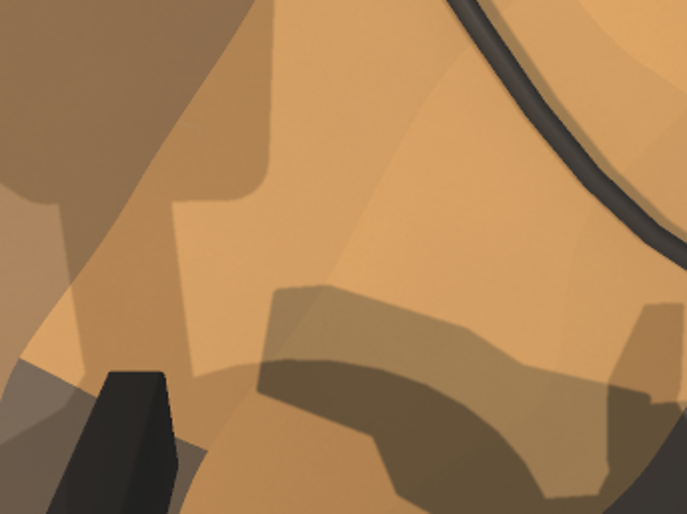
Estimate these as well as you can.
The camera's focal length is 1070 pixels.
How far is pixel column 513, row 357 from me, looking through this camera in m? About 0.17 metres from the camera.
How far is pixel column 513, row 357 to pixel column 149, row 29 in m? Roughly 0.08 metres in a straight line.
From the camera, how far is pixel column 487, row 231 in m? Its depth is about 0.16 metres.
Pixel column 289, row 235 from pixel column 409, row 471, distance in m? roughly 0.05 metres
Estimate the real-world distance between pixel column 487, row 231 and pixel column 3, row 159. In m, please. About 0.07 metres, straight-line.
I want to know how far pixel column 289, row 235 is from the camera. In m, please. Around 0.16 metres.
